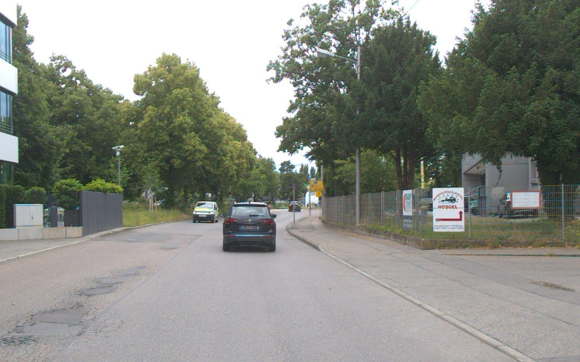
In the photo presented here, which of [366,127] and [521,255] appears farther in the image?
[366,127]

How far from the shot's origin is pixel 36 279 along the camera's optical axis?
44.5 ft

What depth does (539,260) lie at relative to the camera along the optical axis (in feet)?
51.9

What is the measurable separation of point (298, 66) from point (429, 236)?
22828 millimetres

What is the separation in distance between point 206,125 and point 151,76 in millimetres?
7477

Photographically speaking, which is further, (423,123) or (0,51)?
(0,51)

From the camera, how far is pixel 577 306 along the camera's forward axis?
942 centimetres

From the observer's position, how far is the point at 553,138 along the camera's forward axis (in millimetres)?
20119

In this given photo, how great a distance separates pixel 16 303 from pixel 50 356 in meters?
4.20

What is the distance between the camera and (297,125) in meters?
44.8

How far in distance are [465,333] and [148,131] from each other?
175ft

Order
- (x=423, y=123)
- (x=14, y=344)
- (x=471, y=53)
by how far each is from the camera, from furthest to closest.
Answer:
(x=423, y=123) > (x=471, y=53) > (x=14, y=344)

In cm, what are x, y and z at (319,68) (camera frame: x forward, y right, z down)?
(4016, 182, -663)

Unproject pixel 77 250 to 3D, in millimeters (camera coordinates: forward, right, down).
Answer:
(22615, -7576, 2341)

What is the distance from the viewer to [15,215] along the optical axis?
26.3 metres

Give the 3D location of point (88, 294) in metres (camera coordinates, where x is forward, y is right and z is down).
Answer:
(11.15, -3.54, 1.90)

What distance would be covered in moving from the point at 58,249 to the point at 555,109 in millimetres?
16596

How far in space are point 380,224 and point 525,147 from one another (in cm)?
664

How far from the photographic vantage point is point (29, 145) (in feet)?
147

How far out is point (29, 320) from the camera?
28.4 feet

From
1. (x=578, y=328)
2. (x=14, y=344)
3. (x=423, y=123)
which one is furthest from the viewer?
(x=423, y=123)

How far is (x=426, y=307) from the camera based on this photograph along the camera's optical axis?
9.95 metres

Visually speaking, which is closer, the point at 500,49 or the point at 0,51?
the point at 500,49
